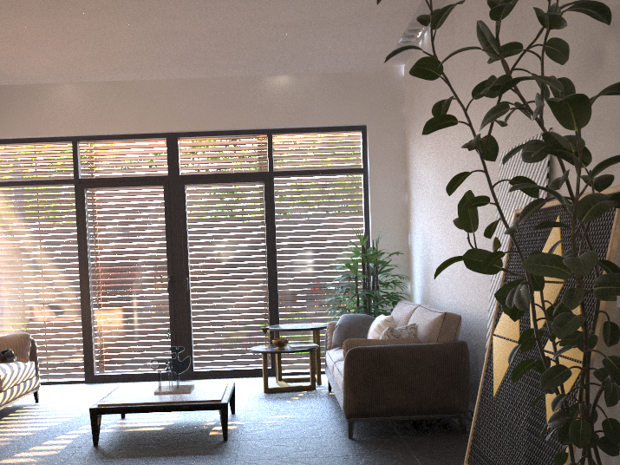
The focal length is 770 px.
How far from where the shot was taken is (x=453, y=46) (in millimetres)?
6723

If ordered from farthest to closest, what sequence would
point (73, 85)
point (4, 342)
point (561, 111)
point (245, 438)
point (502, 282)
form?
point (73, 85)
point (4, 342)
point (245, 438)
point (502, 282)
point (561, 111)

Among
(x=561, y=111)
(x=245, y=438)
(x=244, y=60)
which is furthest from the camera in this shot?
(x=244, y=60)

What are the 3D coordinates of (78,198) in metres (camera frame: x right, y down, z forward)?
(-2.72, -0.40, 9.00)

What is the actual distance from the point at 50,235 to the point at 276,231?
268 centimetres

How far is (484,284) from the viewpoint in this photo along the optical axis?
5.84m

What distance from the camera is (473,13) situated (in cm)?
604

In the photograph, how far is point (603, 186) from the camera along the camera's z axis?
300cm

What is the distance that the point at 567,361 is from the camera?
3549mm

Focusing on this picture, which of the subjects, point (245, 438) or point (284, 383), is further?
point (284, 383)

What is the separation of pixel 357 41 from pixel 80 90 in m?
3.40

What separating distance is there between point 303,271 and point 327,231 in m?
0.56

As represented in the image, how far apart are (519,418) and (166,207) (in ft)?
19.3

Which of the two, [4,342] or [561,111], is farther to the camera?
[4,342]

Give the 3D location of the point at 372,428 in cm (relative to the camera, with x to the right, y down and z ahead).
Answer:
(49, 154, 594)

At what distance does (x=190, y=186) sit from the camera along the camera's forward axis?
30.0 feet

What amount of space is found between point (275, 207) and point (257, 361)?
184 cm

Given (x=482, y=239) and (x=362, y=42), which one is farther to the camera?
(x=362, y=42)

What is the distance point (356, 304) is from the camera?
8.38m

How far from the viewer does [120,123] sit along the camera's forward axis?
896 cm

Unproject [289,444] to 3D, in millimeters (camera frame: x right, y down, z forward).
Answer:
(-150, 1547, 5491)

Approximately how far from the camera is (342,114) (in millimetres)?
9088

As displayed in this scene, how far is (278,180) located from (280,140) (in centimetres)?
47
